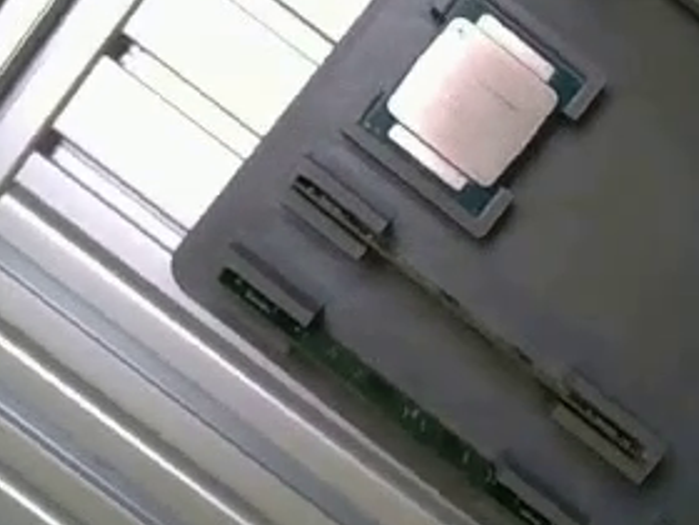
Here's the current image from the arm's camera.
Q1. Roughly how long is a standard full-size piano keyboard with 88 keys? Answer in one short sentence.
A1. A standard 88-key piano keyboard is roughly 1.2 metres long.

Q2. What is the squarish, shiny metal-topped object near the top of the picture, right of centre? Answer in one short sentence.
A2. It is a computer processor with a metal lid.

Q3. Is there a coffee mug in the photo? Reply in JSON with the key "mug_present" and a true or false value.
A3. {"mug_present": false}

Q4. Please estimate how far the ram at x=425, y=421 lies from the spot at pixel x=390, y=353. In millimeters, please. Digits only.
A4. 25

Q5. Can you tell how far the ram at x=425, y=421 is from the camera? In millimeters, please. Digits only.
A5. 318

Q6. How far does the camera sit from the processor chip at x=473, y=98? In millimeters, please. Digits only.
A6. 303

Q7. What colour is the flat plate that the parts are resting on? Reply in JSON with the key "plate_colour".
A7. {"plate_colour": "dark grey"}

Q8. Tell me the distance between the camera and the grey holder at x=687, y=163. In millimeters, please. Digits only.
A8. 313

